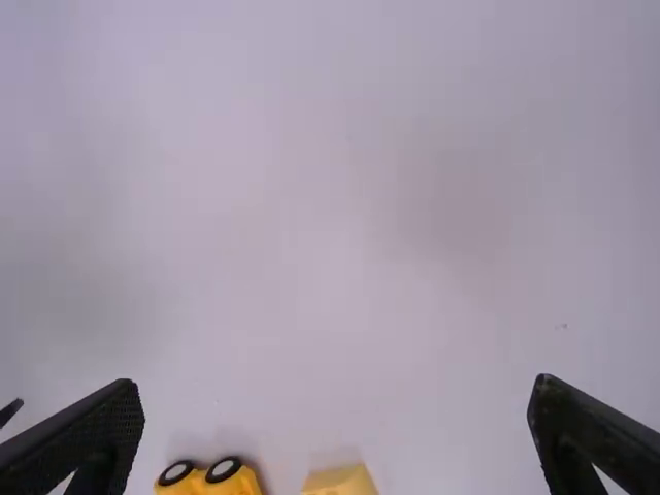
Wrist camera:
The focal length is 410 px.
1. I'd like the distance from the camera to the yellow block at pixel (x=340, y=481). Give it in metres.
0.28 metres
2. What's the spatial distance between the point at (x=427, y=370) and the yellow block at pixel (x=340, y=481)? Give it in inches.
4 inches
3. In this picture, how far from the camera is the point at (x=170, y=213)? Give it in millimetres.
299 millimetres
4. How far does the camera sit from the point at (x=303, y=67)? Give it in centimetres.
25 centimetres
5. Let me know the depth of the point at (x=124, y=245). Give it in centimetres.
32 centimetres
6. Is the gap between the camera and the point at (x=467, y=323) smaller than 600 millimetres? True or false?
true
